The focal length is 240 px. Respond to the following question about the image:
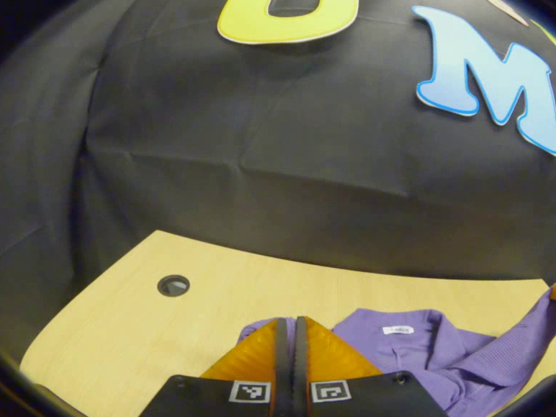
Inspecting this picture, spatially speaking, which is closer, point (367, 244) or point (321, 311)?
point (321, 311)

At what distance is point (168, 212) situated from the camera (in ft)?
1.885

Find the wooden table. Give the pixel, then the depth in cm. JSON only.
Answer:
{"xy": [140, 330], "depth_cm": 26.1}

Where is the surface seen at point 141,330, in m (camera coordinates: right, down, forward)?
(-0.216, 0.211, 0.263)

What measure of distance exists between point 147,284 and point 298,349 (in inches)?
15.22

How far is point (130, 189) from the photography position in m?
0.599

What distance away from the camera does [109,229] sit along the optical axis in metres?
0.731

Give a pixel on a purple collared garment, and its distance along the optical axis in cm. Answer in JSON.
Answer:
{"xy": [428, 352], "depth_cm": 24.0}

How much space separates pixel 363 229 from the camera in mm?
432

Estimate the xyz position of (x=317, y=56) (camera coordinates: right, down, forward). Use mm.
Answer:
(71, -330, 344)

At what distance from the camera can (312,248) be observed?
481mm

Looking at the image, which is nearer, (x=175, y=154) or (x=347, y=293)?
(x=347, y=293)

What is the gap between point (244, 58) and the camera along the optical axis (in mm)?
381

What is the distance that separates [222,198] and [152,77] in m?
0.430

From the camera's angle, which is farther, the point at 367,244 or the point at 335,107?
the point at 367,244

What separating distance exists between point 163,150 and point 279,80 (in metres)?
0.335

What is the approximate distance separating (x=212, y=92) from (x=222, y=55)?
0.104m

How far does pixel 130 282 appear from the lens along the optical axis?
0.356 m

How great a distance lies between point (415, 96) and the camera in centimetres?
31.0
